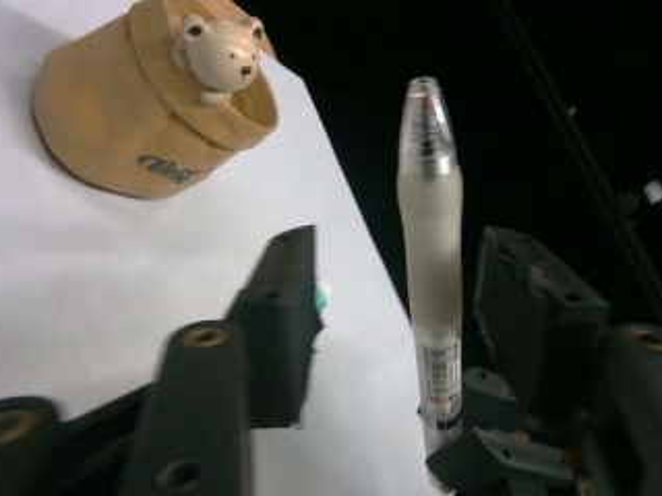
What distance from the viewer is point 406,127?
0.08m

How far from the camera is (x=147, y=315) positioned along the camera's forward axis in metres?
0.21

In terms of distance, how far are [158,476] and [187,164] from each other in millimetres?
186

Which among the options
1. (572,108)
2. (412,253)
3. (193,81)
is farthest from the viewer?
(572,108)

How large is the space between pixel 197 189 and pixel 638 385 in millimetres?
266

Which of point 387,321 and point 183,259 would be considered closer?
point 183,259

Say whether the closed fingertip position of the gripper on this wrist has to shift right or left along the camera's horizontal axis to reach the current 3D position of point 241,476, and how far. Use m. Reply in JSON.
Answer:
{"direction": "left", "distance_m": 0.026}

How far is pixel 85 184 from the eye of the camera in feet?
0.70

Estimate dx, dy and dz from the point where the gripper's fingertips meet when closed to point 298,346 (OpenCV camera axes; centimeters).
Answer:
(-2.2, 1.0, -3.0)

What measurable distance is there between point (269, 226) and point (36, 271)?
0.18 m

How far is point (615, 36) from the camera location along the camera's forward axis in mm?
994

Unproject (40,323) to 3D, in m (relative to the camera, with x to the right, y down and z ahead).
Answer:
(-0.104, 0.027, 0.167)

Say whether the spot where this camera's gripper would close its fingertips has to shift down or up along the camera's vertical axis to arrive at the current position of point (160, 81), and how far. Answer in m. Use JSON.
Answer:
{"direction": "up", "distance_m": 0.074}

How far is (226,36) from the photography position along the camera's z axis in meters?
0.17

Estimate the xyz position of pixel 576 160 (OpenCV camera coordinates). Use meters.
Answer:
(0.570, -0.205, 1.008)

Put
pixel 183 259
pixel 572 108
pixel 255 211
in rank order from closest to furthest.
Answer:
pixel 183 259 → pixel 255 211 → pixel 572 108

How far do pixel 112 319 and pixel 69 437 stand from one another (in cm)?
14.2

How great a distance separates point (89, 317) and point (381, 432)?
248 millimetres

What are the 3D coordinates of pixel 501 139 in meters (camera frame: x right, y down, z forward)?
(0.418, -0.266, 1.074)

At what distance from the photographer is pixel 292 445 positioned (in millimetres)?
256

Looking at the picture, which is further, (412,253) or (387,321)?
(387,321)

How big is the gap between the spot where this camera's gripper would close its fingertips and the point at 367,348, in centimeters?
29.7

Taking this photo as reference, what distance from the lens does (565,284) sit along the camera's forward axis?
0.08 m

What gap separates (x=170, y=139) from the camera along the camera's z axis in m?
0.20

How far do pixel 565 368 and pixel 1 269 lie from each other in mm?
181

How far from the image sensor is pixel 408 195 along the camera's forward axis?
0.263ft

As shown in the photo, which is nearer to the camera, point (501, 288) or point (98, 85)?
point (501, 288)
